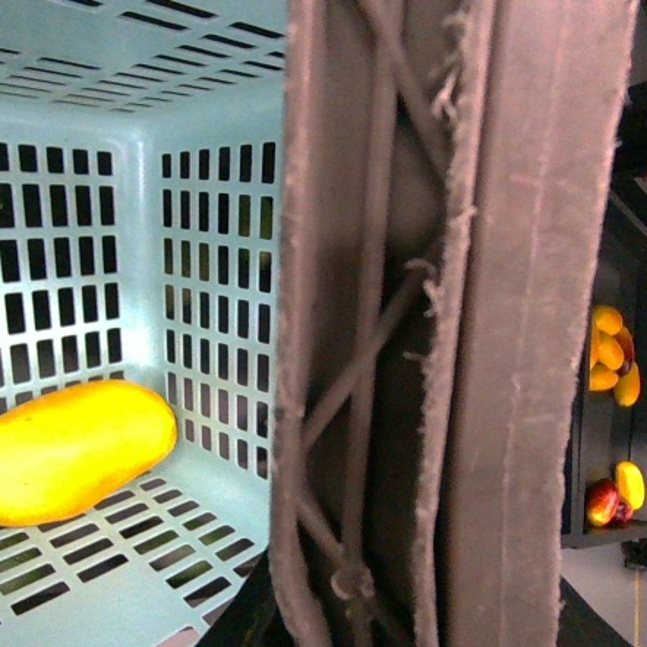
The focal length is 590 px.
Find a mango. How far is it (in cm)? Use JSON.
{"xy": [35, 467], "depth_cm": 27.2}
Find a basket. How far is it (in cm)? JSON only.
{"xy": [78, 152], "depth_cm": 30.2}
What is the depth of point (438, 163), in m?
0.068
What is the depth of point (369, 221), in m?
0.072
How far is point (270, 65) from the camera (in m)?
0.211
